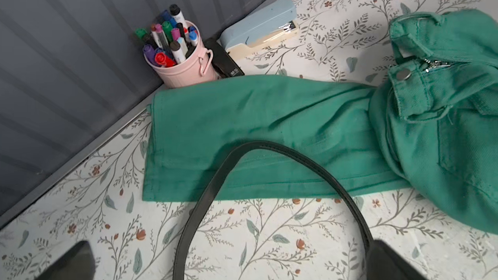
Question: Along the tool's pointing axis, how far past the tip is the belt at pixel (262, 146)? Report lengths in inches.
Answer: 10.8

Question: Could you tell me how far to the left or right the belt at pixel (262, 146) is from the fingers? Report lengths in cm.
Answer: 5.3 right

